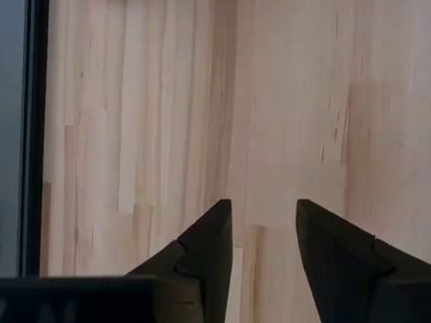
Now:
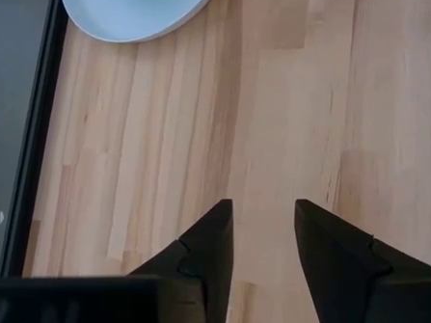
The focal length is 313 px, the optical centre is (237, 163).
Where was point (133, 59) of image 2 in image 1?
[123, 5]
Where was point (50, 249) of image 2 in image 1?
[64, 208]
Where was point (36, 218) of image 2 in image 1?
[46, 180]
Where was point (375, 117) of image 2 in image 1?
[385, 42]
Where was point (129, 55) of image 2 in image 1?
[119, 1]
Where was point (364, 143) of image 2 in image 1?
[374, 71]
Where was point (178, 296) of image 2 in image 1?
on the gripper
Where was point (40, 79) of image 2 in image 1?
[31, 37]
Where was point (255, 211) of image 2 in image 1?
[262, 154]
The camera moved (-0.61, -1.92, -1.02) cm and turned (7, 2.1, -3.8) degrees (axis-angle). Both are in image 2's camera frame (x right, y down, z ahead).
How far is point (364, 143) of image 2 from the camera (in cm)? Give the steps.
Same point in image 1: (374, 71)
Lens distortion: small
Without the rotation = (374, 71) rotated by (-7, -2.1, 3.8) degrees = (362, 121)
Parallax in y = 121 − 143 = -22 px
Pixels from centre = 121 − 163 = -42 px
Depth = (focal length × move down − pixels from centre × move ahead) / parallax = (313 × (-1.92) − (-42) × (-1.02)) / (-22) = (-600.96 − 42.84) / (-22) = -643.8 / (-22) = 29.3 cm
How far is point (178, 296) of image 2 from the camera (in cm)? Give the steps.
Same point in image 1: it moves with the camera, so can't triangulate
Estimated depth ≈ 4.3 cm
